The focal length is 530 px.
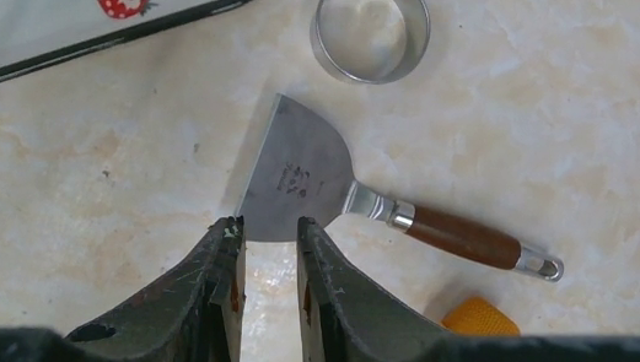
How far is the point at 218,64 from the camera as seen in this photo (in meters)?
0.335

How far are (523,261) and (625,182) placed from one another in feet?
0.342

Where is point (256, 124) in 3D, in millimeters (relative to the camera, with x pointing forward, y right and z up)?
(345, -42, 37)

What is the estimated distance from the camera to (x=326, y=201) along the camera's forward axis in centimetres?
35.1

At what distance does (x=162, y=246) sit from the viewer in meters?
0.343

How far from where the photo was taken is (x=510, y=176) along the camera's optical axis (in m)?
0.380

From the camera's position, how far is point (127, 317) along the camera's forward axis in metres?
0.078

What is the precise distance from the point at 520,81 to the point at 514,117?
0.025 meters

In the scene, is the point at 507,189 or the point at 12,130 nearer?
the point at 12,130

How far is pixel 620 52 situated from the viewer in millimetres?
384

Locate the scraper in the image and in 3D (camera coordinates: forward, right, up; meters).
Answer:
(301, 168), at (0.333, -0.012, 0.008)

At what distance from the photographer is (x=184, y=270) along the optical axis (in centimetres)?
10.0

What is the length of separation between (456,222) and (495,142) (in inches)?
2.55

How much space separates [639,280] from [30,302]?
427 millimetres

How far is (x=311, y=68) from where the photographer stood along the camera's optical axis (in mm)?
347

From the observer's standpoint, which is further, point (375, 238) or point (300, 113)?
point (375, 238)

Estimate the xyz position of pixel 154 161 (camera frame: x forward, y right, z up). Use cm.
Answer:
(33.5, -10.7, 1.3)

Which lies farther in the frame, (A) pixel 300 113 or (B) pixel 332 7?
(B) pixel 332 7
